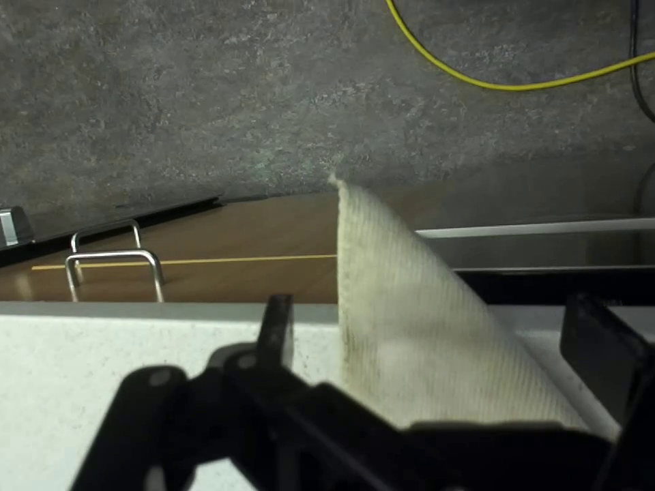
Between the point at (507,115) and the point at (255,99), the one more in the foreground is the point at (507,115).
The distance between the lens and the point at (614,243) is 10.2 inches.
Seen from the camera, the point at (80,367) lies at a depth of 12.0 inches.
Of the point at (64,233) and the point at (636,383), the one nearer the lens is the point at (636,383).
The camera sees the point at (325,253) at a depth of 18.0 inches.
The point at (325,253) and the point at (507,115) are 26.3 inches apart.
